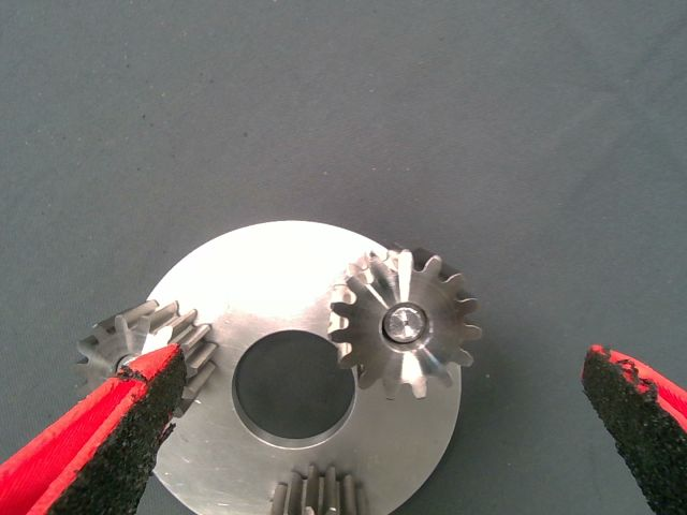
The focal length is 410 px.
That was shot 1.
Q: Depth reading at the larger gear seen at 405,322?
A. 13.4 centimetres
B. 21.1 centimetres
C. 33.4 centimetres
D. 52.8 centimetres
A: A
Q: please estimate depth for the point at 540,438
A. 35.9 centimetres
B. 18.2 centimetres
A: B
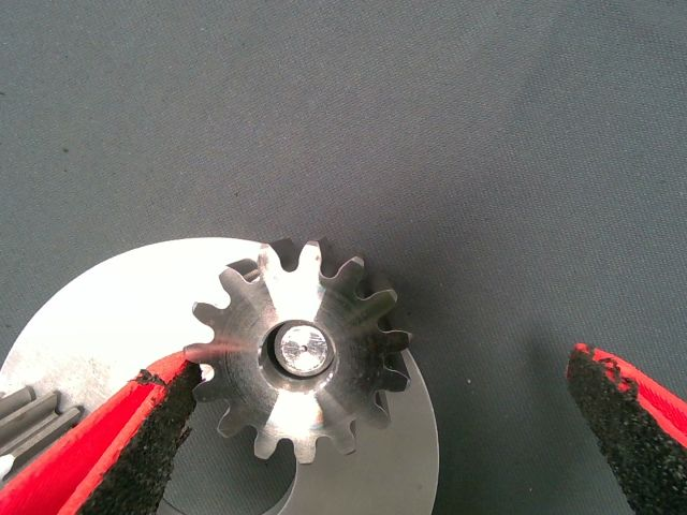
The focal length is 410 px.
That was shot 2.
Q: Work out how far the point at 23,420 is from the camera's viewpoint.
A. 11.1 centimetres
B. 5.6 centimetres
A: A
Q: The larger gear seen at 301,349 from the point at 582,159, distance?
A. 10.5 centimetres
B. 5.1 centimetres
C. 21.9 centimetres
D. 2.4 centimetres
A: A
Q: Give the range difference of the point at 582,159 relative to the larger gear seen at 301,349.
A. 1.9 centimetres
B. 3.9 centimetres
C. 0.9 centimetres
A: B
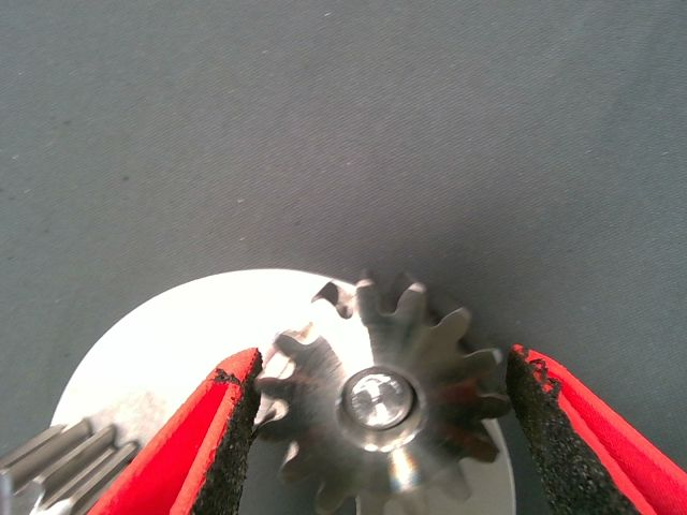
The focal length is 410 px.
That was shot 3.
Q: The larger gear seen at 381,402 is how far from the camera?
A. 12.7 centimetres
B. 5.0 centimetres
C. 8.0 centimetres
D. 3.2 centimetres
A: C
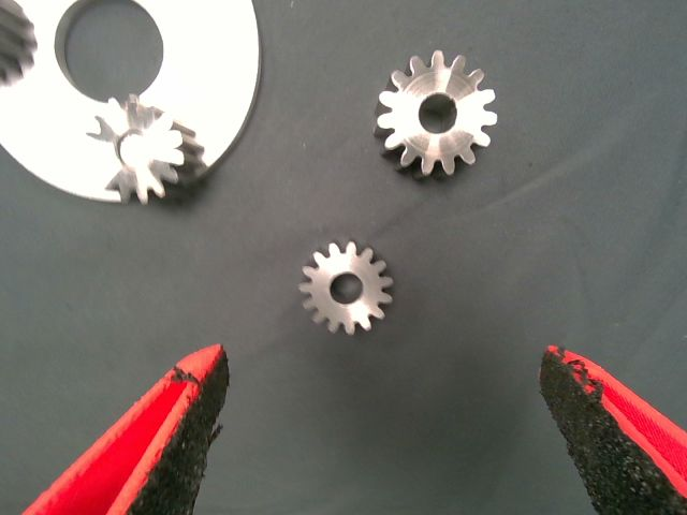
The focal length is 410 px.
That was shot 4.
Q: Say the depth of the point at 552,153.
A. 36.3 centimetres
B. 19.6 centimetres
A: B
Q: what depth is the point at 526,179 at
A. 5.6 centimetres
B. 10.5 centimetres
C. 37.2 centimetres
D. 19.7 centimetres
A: D
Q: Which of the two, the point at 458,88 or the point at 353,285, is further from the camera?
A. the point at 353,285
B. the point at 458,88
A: A
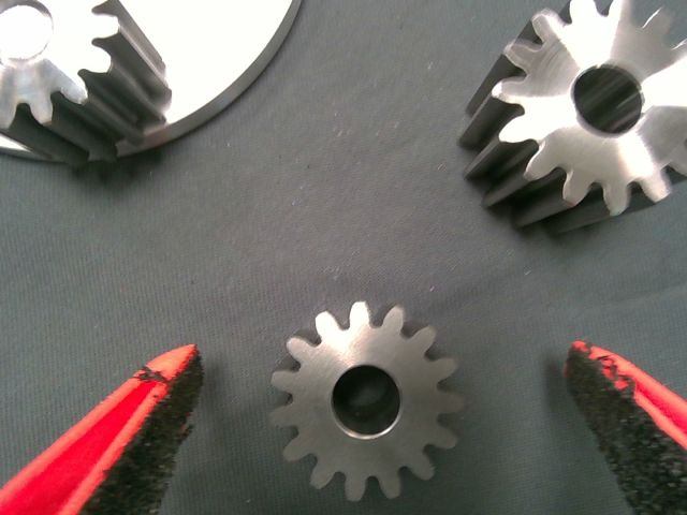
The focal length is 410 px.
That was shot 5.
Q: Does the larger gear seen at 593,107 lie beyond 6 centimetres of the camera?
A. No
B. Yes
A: B
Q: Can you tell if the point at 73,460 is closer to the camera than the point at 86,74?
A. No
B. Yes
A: B
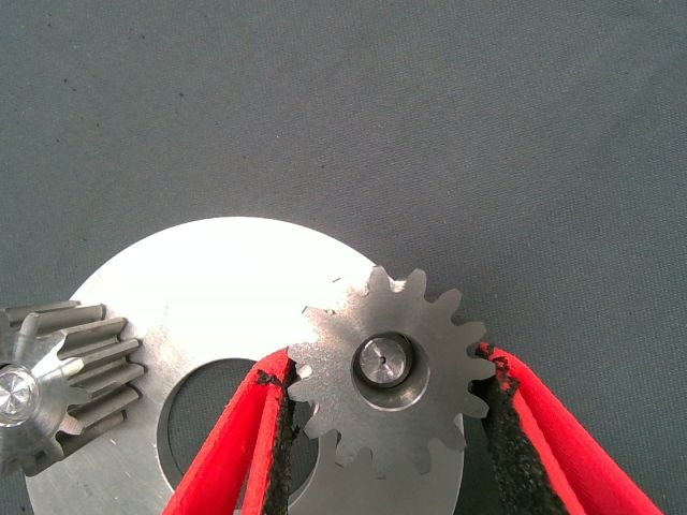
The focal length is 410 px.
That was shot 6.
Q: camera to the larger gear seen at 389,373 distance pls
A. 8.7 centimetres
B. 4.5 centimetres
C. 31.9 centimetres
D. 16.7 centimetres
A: A
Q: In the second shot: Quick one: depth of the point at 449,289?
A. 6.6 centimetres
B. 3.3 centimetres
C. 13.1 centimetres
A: C
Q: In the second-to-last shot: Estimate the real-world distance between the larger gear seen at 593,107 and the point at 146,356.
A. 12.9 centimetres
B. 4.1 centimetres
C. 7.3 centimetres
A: A
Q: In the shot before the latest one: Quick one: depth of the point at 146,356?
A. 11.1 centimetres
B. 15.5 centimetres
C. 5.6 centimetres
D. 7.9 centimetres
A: A
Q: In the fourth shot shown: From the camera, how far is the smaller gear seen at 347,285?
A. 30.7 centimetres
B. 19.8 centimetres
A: B
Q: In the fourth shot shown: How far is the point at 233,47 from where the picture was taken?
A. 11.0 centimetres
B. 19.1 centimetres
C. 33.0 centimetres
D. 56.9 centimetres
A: B
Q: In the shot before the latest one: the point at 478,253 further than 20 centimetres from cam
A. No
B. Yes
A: A
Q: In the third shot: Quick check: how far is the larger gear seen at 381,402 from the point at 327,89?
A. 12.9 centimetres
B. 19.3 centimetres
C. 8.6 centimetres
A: C
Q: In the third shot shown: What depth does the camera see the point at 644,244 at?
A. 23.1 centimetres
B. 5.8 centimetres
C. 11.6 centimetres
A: C
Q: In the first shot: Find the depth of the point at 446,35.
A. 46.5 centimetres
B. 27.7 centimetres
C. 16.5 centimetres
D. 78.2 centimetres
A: C
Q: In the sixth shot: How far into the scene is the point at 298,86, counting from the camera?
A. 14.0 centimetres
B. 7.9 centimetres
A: A
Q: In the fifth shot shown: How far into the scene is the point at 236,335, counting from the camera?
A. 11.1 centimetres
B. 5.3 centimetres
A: A
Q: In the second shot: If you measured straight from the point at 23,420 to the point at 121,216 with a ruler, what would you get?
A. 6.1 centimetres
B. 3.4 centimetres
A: A
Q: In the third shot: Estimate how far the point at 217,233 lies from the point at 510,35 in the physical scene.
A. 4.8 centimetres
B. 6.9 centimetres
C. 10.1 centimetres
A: C
